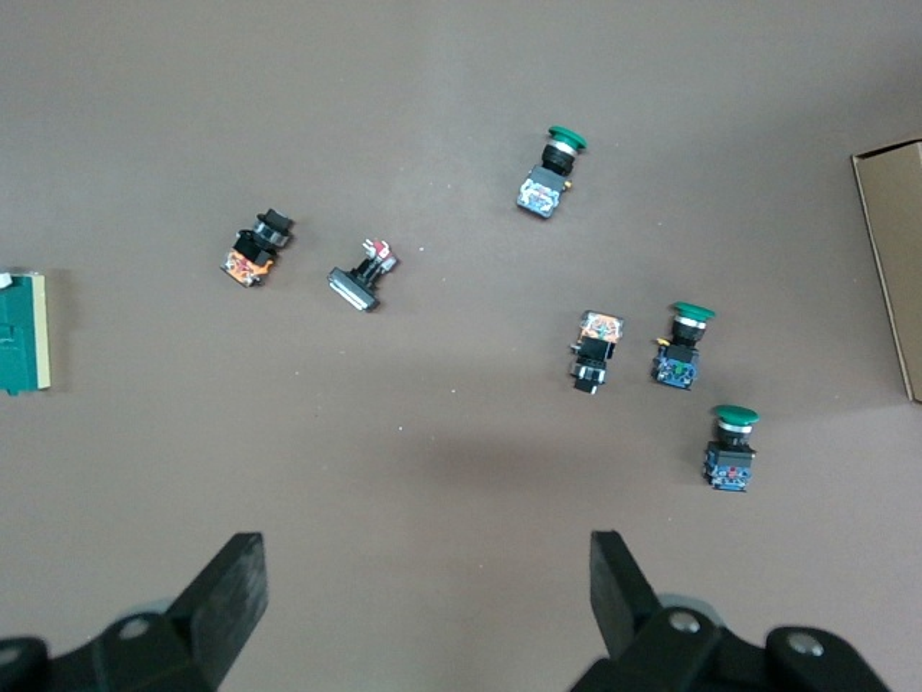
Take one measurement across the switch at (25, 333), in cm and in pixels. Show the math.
Actual span ≈ 12.2 cm
Edges: (25, 273), (25, 391)
Apparent span = 391 − 273 = 118 px
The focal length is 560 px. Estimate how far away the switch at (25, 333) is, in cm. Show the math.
Distance = focal length × actual span ÷ apparent span = 560 × 12.2 ÷ 118 = 57.9 cm
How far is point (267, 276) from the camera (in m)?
0.565
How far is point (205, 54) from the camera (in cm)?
54.3
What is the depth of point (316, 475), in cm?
59.0
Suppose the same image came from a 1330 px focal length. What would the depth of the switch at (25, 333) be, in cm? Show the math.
Distance = focal length × actual span ÷ apparent span = 1330 × 12.2 ÷ 118 = 137.5 cm
